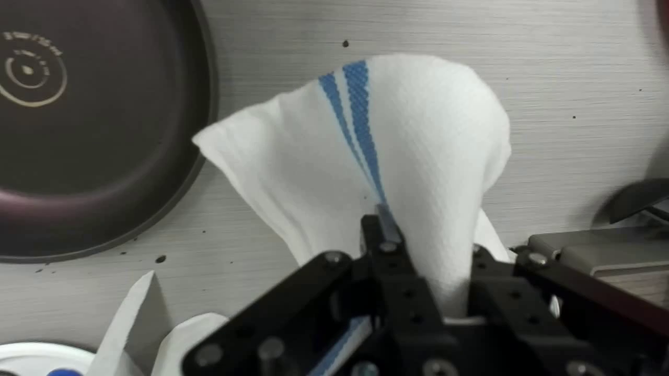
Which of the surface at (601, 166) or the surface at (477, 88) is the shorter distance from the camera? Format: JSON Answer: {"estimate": "surface at (477, 88)"}
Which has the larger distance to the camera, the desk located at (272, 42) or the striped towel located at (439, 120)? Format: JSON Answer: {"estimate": "desk"}
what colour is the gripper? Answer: black
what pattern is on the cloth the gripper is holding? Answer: two stripes
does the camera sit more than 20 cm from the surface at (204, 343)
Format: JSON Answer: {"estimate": false}
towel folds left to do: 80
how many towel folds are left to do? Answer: there are 80 towel folds left to do.
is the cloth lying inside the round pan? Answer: no, the gripper is holding it beside the pan.
